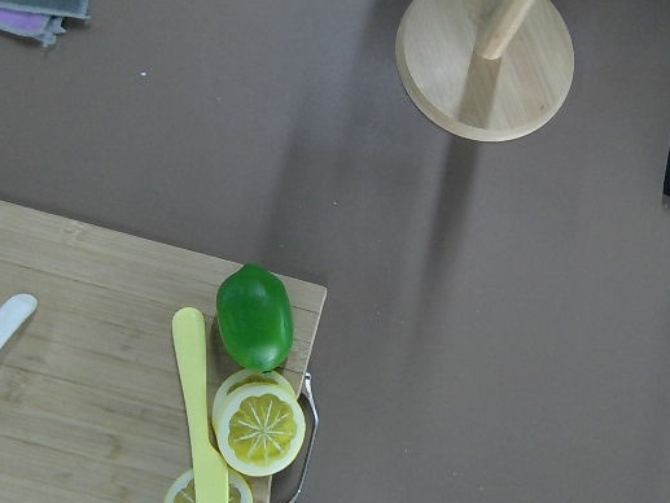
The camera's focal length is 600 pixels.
I'd like to know the distance between the surface at (62, 316) and the surface at (290, 285). (Unit: meters) Just the number. 0.160
How far does the camera sit from the surface at (130, 364)? (Unit: meters) Just the number. 0.421
Need depth of the surface at (302, 95) from the camera. (Unit: meters) Just the number. 0.490
How far away from the viewer does the surface at (661, 345) sit? (Unit: meters) Just the number. 0.458
What's the depth of the surface at (459, 344) in this frame? (Unit: meters) Just the number. 0.449
Straight-line distance, the surface at (302, 95) to the surface at (27, 385)? (Unit: meters) Just the number. 0.294
How far away does the surface at (27, 385) sit from the point where this was shot? (Unit: meters) Just the number. 0.415
